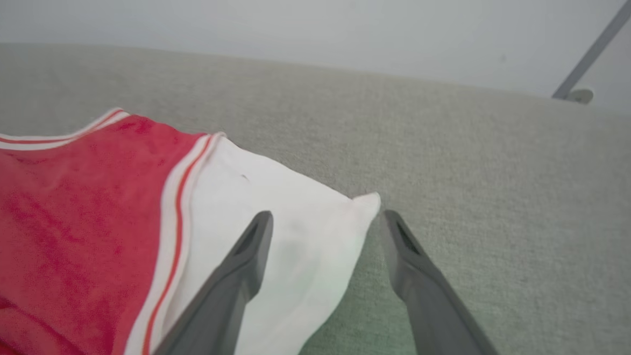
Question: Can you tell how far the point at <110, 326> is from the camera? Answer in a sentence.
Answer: The point at <110, 326> sits about 126 millimetres away.

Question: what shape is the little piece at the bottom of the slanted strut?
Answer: it looks small and rounded.

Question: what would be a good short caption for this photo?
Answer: gripper reaching over some striped fabric

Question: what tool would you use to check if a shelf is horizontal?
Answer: a spirit level

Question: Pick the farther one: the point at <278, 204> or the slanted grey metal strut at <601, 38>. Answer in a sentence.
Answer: The more distant is the slanted grey metal strut.

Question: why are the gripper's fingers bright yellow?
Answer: they aren't, they're dark grey

